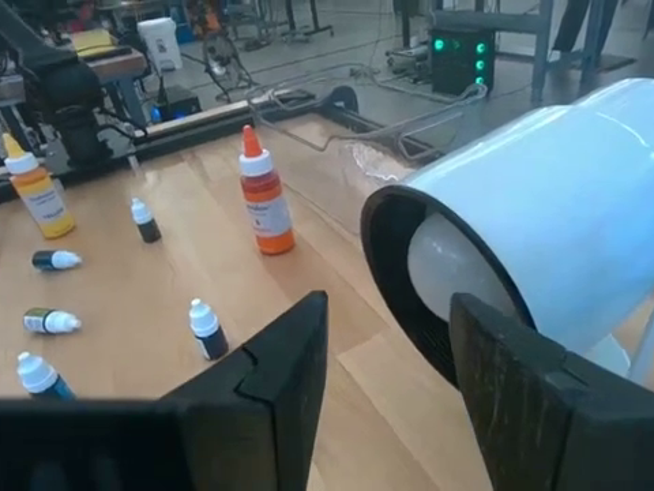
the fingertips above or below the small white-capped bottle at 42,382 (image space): Above
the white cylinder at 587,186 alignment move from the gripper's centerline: Right: 8 centimetres / up: 2 centimetres
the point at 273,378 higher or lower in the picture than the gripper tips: Lower
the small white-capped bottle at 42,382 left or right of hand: Left
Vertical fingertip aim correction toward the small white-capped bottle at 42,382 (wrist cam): Down
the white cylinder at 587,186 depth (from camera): 16 centimetres
